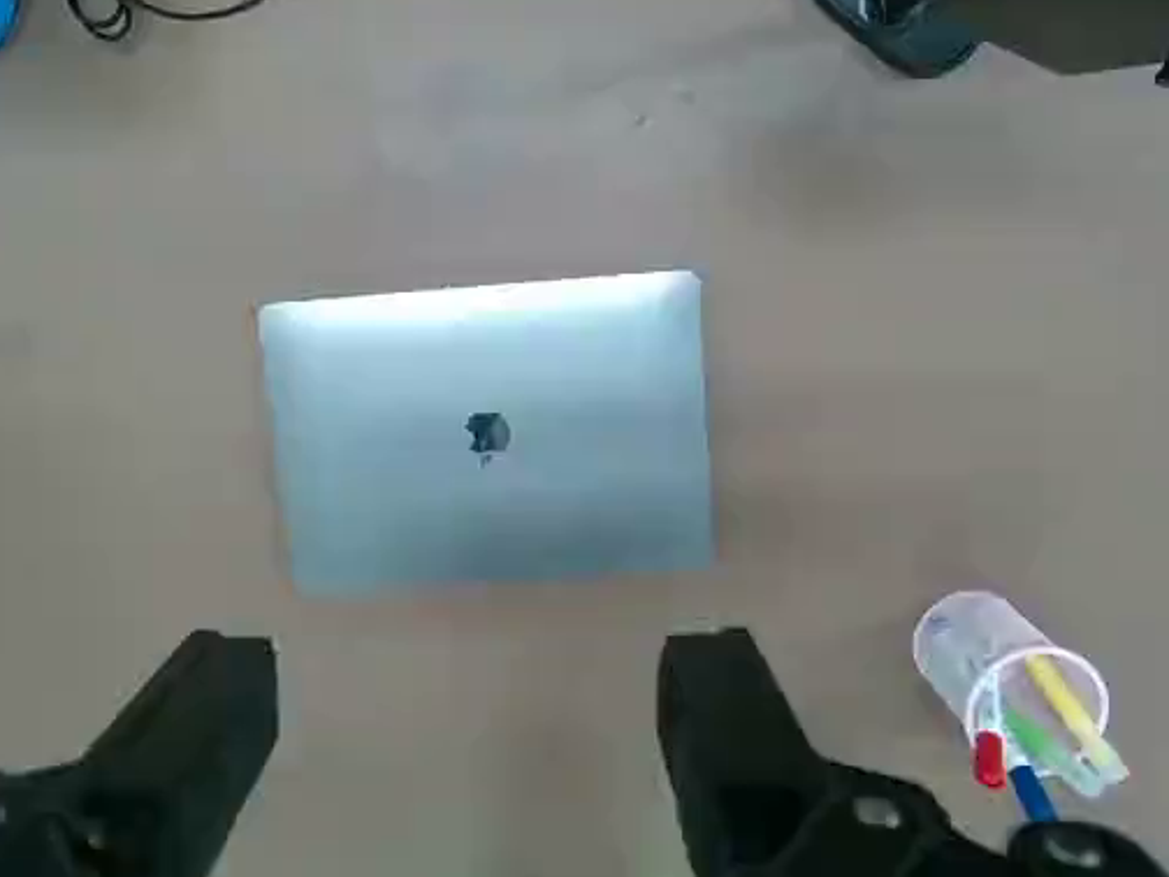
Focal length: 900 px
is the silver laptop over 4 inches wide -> yes
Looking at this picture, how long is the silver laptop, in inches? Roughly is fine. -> 12 inches
